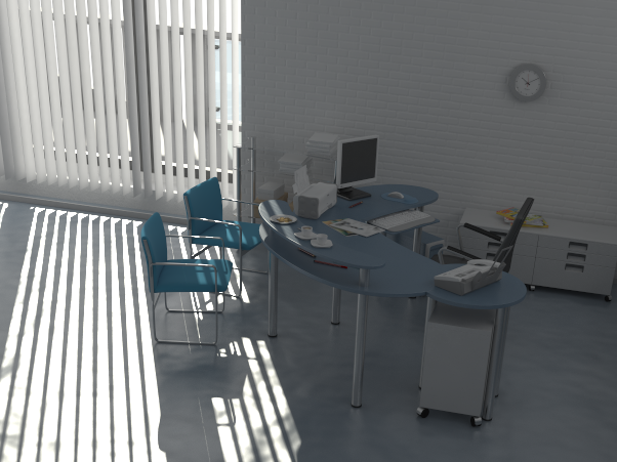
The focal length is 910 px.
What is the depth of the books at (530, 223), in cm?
714.8
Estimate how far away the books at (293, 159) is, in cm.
724.5
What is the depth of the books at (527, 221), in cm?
713.5
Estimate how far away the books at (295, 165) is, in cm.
726.3
